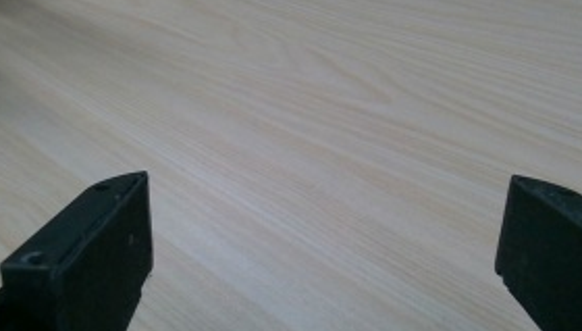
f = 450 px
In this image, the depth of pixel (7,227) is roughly 7.0 inches.
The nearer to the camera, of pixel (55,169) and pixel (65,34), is pixel (55,169).
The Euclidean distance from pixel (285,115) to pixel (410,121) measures 2.5 inches.
